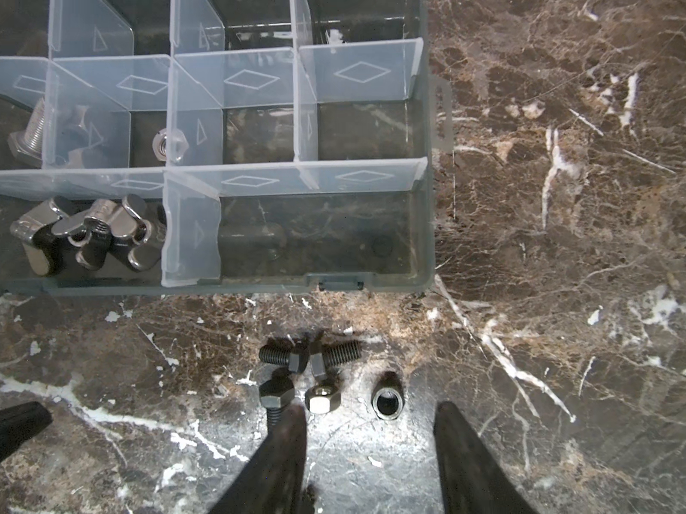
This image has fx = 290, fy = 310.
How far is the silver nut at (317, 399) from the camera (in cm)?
19.1
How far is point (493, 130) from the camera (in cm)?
21.6
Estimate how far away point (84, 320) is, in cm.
21.7
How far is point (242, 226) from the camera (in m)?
0.21
